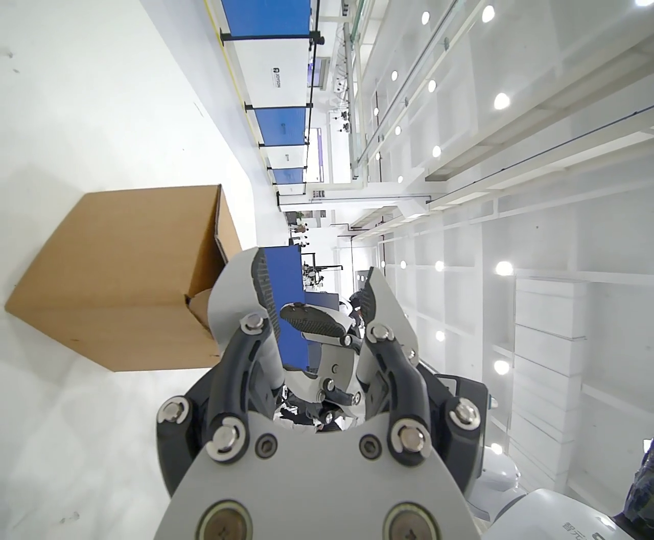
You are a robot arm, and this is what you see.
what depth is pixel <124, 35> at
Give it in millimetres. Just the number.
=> 165
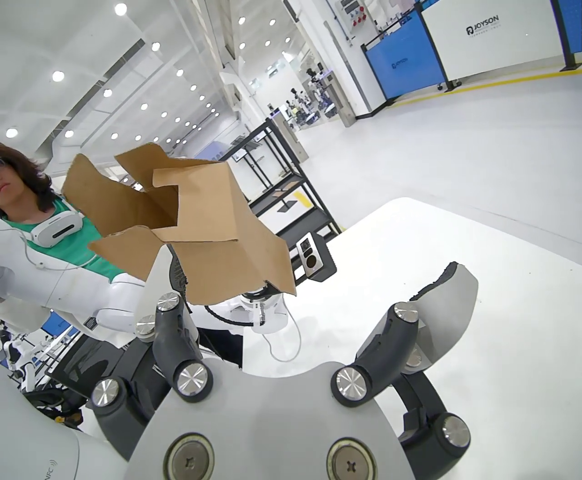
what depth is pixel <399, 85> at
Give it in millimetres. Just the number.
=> 3180
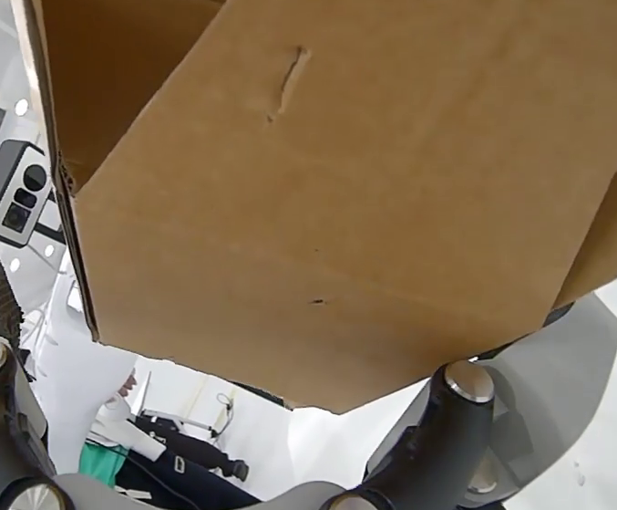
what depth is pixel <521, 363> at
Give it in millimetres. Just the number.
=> 95
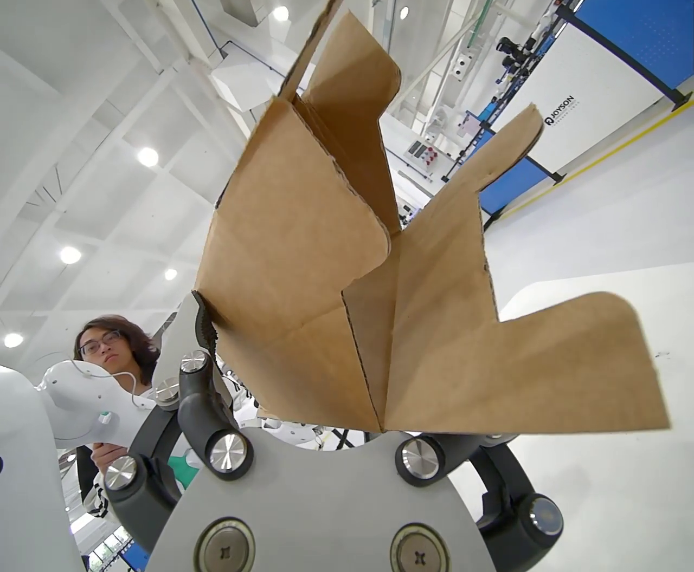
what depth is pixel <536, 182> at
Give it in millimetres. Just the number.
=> 2935
